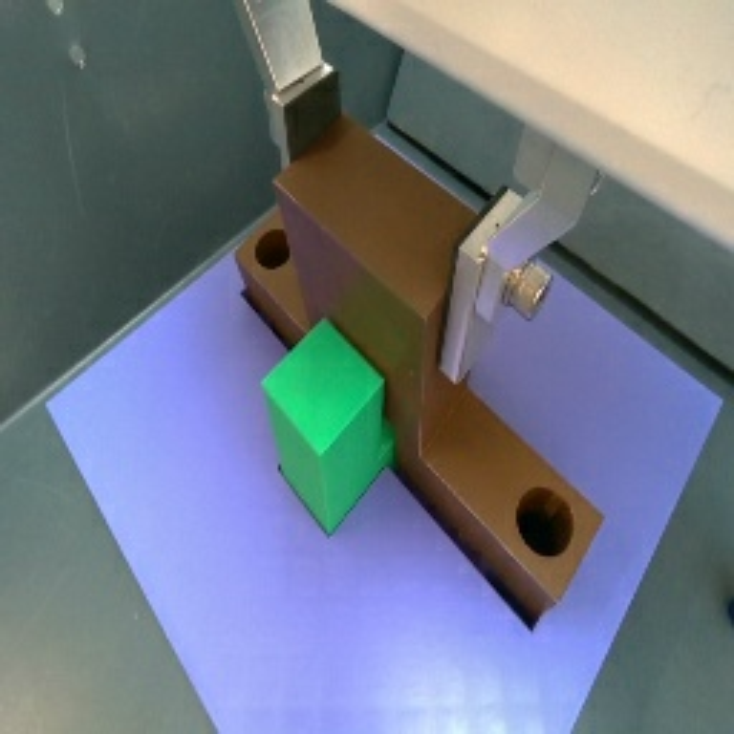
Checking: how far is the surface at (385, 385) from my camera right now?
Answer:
6.2 inches
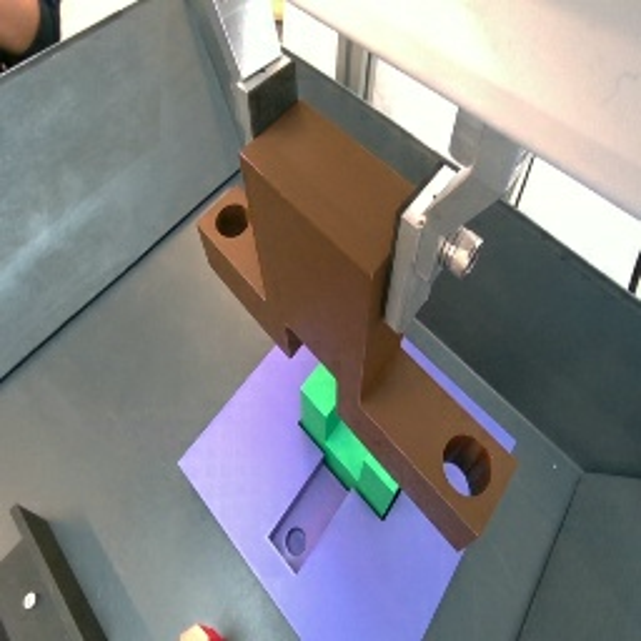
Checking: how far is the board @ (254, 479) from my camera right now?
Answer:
14.1 inches
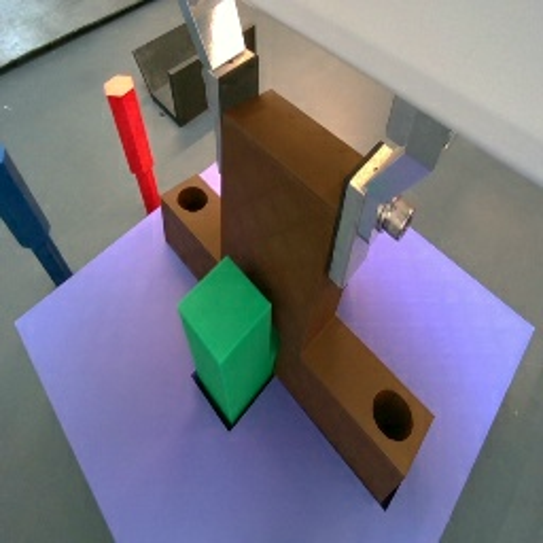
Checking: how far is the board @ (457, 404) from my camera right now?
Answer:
7.2 inches
